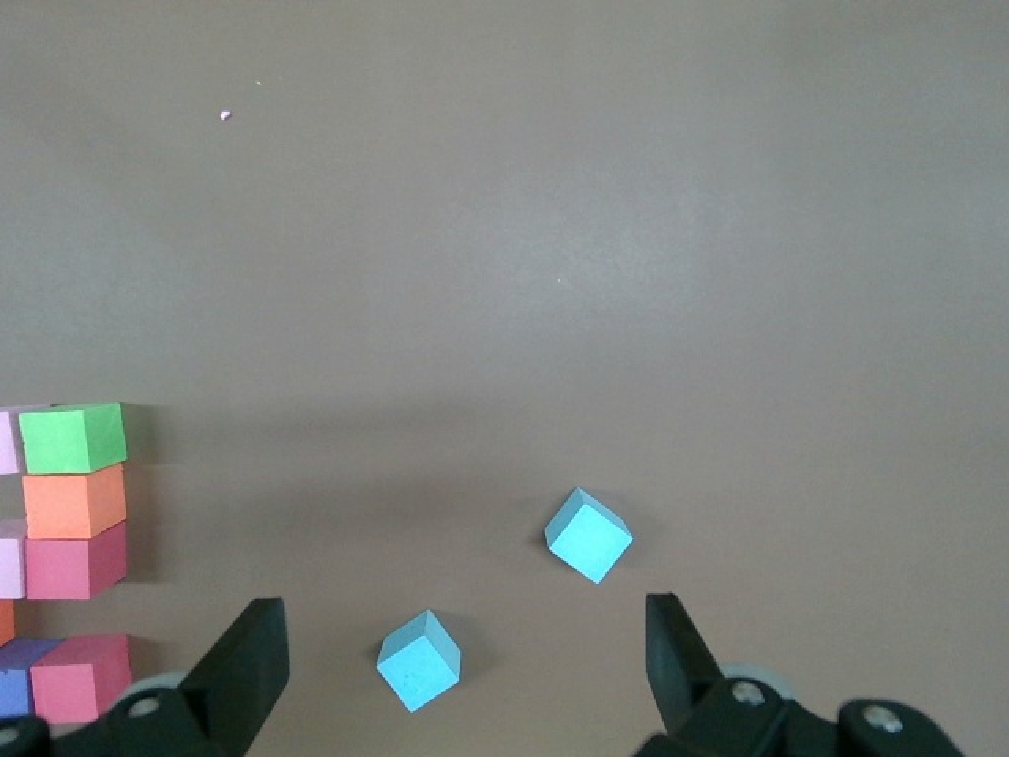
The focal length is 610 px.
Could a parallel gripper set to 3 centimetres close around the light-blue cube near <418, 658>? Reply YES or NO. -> NO.
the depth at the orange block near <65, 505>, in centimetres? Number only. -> 57.3
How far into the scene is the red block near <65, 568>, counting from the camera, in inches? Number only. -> 22.7
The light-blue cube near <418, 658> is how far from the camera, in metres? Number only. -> 0.599
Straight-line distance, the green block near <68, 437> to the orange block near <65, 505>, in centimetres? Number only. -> 6.7
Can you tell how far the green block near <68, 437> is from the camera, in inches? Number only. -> 22.2
